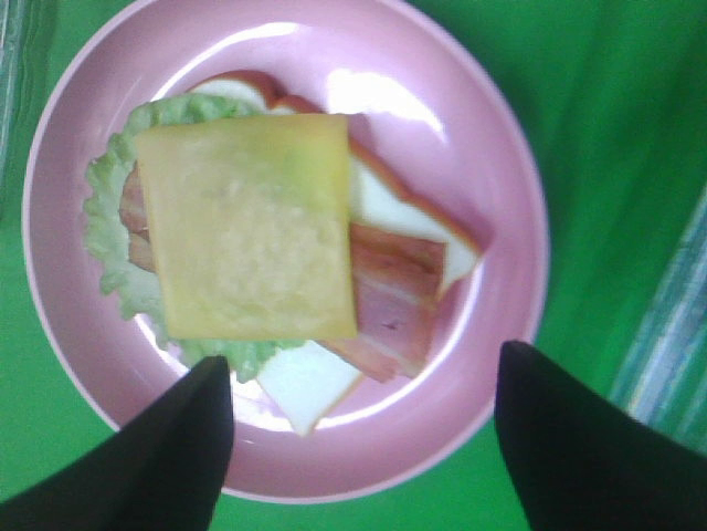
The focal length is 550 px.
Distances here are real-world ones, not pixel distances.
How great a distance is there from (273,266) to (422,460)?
0.326 ft

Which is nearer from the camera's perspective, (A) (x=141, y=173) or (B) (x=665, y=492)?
(B) (x=665, y=492)

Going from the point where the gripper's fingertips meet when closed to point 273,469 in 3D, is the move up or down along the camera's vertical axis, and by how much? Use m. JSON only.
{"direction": "down", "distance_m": 0.068}

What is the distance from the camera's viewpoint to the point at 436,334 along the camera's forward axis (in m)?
0.236

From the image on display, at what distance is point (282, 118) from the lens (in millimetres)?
204

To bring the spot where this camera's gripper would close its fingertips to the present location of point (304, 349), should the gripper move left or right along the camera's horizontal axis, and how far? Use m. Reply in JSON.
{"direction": "left", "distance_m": 0.021}

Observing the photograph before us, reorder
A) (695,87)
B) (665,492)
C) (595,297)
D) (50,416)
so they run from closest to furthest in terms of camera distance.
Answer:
1. (665,492)
2. (695,87)
3. (595,297)
4. (50,416)

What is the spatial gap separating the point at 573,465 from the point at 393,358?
0.435ft

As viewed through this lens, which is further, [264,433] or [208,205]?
[264,433]

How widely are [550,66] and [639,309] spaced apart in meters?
0.102

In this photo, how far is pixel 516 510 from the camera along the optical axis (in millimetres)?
252

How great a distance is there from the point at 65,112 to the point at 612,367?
0.246 meters

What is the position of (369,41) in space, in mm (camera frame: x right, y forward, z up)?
(6, 207, 76)

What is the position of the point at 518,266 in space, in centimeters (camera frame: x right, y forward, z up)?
(6.2, 20.9, -0.8)

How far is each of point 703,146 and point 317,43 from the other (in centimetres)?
14.9

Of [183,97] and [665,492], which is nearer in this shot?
[665,492]

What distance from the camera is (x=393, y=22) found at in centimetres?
19.2

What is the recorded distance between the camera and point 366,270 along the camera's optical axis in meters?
0.207

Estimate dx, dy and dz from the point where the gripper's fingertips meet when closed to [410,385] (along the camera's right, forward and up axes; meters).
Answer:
(0.024, 0.120, -0.030)

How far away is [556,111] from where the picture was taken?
0.213 m

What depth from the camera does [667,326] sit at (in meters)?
0.222

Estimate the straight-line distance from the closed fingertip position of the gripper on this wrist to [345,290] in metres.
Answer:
0.089

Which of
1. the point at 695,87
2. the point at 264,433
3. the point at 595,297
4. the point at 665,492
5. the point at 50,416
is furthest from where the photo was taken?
the point at 50,416

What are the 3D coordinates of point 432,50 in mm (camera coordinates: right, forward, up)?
(27, 191, 67)

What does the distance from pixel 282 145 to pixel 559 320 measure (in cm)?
13.3

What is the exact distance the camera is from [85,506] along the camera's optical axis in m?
0.066

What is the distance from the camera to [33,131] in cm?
25.9
